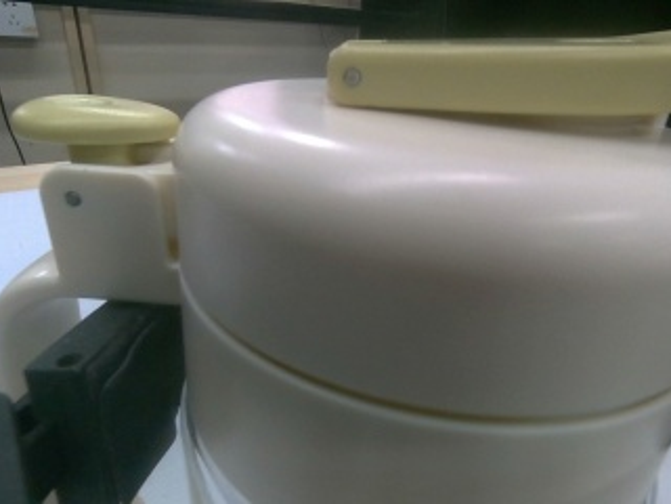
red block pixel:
Not in view.
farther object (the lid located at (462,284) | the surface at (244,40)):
The surface at (244,40).
